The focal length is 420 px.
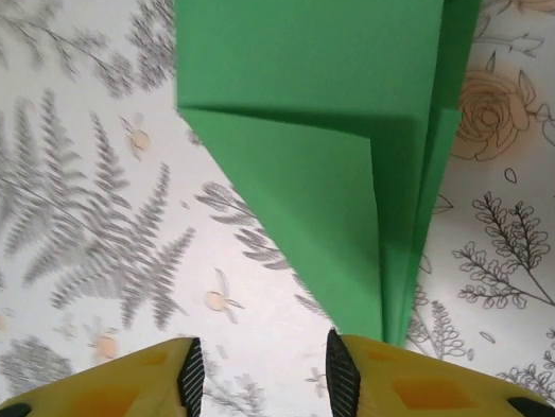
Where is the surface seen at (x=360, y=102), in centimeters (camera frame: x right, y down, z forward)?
(2.6, -3.4, 13.2)

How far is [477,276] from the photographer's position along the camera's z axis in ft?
0.432

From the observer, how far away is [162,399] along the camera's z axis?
64 mm

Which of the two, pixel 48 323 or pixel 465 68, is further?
pixel 48 323

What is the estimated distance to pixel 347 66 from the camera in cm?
13.2

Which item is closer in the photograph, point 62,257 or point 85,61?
point 85,61

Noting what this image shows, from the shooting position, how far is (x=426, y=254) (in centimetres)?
13.6

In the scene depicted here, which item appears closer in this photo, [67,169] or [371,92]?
[371,92]

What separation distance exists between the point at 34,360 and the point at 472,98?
0.237m

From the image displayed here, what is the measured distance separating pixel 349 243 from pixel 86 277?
12.8cm

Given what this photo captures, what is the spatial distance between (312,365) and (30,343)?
15.6 centimetres

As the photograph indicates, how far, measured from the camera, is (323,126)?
138 mm

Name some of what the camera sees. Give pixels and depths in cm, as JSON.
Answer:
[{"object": "paper", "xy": [312, 81], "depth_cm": 13.8}]

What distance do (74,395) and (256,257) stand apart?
97 mm

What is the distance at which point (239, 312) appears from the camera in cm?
16.5

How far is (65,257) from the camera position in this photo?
0.197 metres

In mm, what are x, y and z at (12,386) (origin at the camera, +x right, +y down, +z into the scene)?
(-148, 100, 226)

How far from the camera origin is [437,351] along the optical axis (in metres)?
0.139
